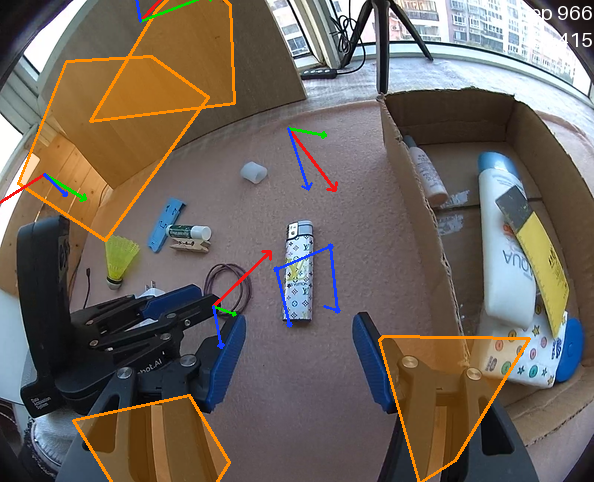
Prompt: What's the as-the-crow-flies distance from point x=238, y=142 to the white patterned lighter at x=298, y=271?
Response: about 0.226 m

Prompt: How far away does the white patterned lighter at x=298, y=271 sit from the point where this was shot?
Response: about 0.175 m

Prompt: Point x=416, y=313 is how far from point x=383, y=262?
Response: about 0.046 m

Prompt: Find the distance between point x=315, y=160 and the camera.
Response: about 0.226 m

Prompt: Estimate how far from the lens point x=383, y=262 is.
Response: about 0.165 m

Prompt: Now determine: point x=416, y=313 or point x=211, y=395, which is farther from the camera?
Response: point x=416, y=313

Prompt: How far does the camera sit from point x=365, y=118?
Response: about 0.228 m

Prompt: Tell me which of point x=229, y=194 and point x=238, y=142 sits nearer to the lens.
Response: point x=229, y=194

